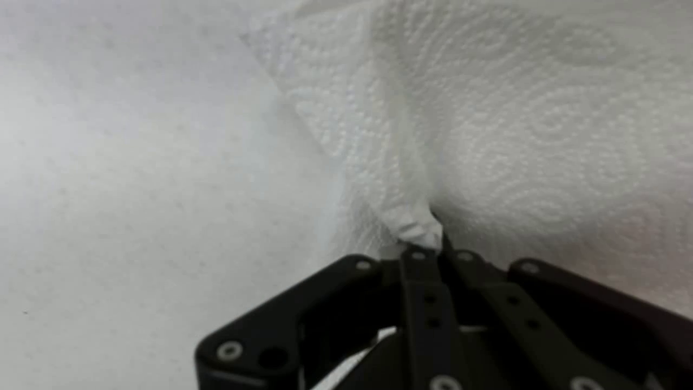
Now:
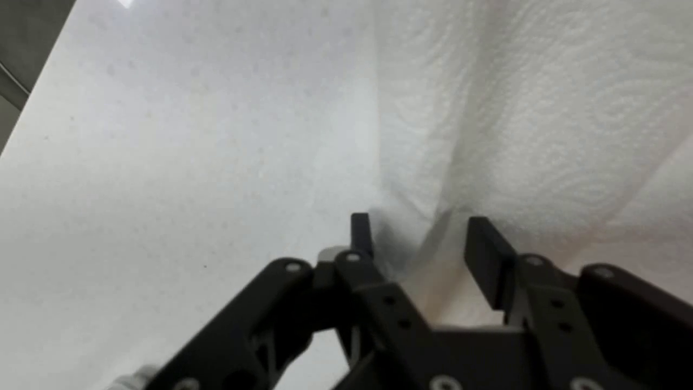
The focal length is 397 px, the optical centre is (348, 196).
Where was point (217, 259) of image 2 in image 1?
[40, 305]
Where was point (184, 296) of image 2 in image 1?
[10, 343]
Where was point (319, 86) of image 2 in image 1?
[116, 125]
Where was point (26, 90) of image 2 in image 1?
out of view
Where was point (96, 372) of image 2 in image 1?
out of view
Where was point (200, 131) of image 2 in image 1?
out of view
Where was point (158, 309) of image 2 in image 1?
out of view
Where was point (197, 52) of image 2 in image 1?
out of view
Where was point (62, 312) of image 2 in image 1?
out of view
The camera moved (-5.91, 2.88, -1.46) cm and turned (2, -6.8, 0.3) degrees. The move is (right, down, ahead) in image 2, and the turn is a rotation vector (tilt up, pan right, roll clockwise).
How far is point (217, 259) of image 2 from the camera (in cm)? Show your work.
In image 1: (40, 305)
Lens distortion: small
Without the rotation = (40, 305) rotated by (-2, 6.8, -0.3) degrees = (107, 312)
Parallax in x = 107 - 217 = -110 px
Pixels from centre = 107 - 348 = -241 px
Depth = (focal length × move right - pixels from centre × move ahead) / parallax = (397 × (-5.91) - (-241) × (-1.46)) / (-110) = (-2346.27 - 351.86) / (-110) = -2698.13 / (-110) = 24.5 cm
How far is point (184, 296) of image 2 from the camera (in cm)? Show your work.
In image 1: (10, 343)
Lens distortion: small
Without the rotation = (10, 343) rotated by (-2, 6.8, -0.3) degrees = (81, 347)
Parallax in x = 81 - 184 = -103 px
Pixels from centre = 81 - 348 = -267 px
Depth = (focal length × move right - pixels from centre × move ahead) / parallax = (397 × (-5.91) - (-267) × (-1.46)) / (-103) = (-2346.27 - 389.82) / (-103) = -2736.09 / (-103) = 26.6 cm
